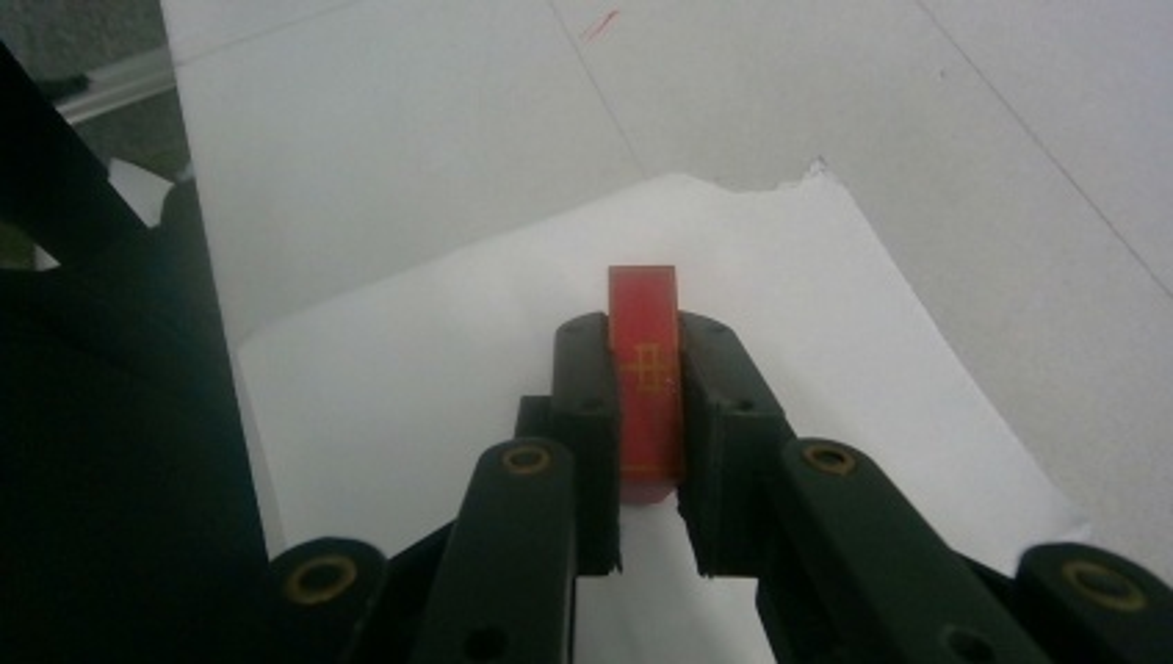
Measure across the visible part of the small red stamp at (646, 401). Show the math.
Physical span ~ 3.9 cm
Endpoints: (642, 265), (650, 498)
Span in pixels = sqrt((650 - 642)**2 + (498 - 265)**2) = 233 px
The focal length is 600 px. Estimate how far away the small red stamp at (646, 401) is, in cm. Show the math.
Distance from the camera = focal length * physical span / span in pixels = 600 * 3.9 / 233 = 10.0 cm
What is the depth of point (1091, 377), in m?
0.125
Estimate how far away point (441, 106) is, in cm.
15.9
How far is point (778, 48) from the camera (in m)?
0.160
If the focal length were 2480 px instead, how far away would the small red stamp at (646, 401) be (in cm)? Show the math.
Distance from the camera = focal length * physical span / span in pixels = 2480 * 3.9 / 233 = 41.5 cm
